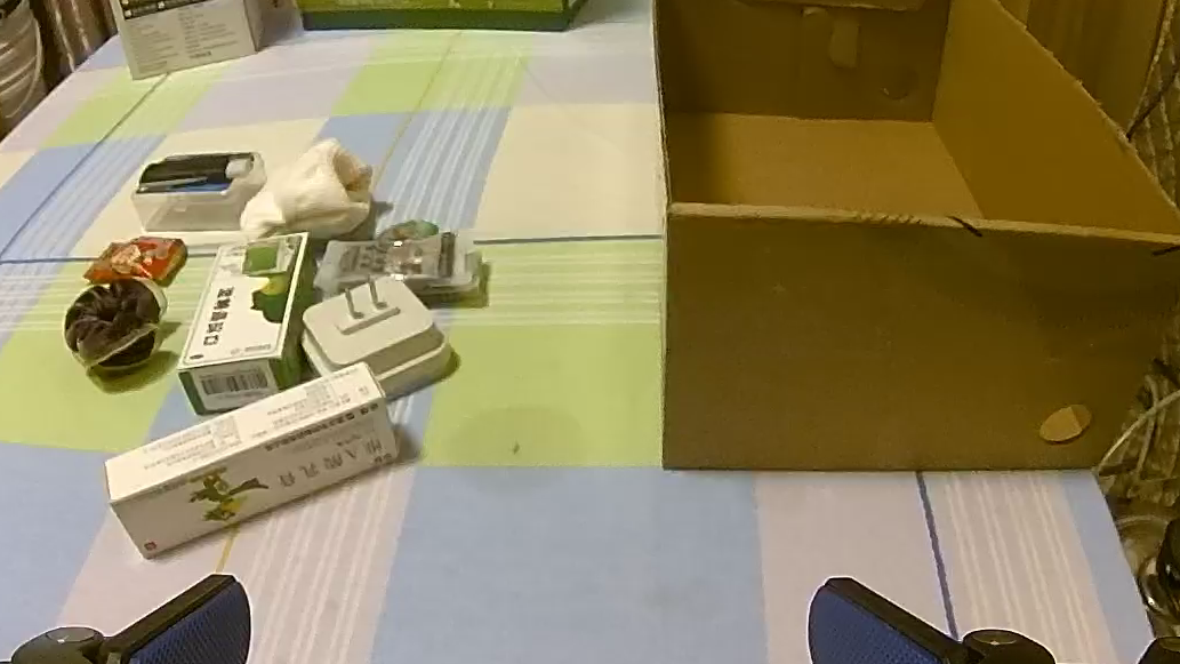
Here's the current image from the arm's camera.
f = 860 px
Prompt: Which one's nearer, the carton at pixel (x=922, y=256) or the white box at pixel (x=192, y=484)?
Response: That would be the carton.

